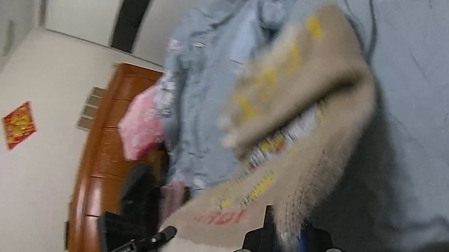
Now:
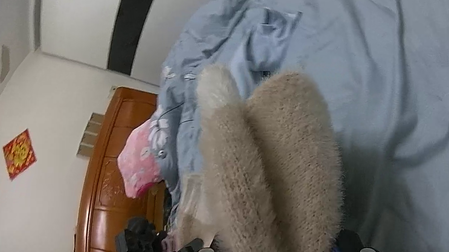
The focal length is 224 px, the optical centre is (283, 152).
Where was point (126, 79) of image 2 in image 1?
[127, 56]
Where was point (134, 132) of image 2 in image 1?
[139, 97]
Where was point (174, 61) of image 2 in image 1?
[182, 35]
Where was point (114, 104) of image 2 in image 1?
[115, 79]
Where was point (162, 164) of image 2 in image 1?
[166, 123]
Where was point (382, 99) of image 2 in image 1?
[356, 33]
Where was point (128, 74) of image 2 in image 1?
[129, 52]
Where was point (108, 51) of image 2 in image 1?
[111, 29]
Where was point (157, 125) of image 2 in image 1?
[163, 88]
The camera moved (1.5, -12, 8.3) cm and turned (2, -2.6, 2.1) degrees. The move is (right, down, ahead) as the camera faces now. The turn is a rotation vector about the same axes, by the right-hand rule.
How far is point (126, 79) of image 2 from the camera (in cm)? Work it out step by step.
Match in image 1: (127, 56)
Lens distortion: too large to triangulate
Depth ≈ 167.6 cm
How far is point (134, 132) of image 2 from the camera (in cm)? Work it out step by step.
Match in image 1: (139, 97)
Lens distortion: too large to triangulate
Depth ≈ 87.1 cm
